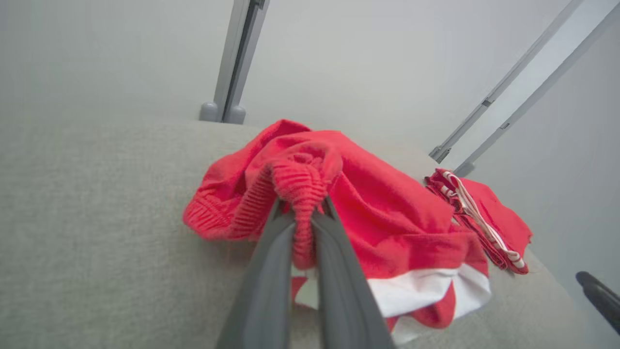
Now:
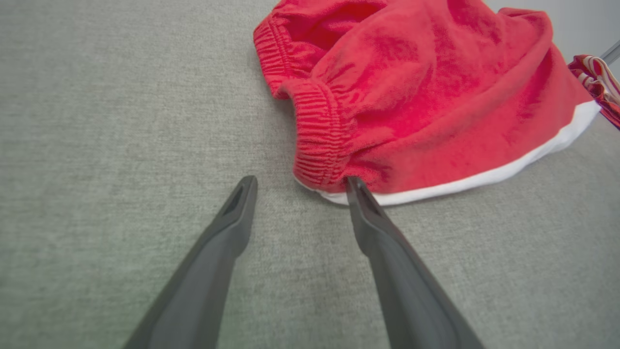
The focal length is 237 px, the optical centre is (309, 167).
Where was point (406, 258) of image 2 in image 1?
on the gripper
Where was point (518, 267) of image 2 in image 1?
out of view
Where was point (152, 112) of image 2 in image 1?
out of view
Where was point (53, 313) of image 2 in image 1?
out of view
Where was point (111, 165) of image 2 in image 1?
out of view
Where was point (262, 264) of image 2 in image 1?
out of view
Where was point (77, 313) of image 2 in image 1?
out of view
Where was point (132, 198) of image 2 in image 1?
out of view
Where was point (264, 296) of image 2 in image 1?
out of view
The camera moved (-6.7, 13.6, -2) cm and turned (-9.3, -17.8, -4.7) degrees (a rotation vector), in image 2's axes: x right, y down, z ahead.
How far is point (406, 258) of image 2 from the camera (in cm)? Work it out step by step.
In image 1: it moves with the camera, so can't triangulate
Depth ≈ 6.7 cm
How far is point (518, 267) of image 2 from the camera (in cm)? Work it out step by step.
In image 1: out of view, so can't triangulate
Depth ≈ 12.4 cm
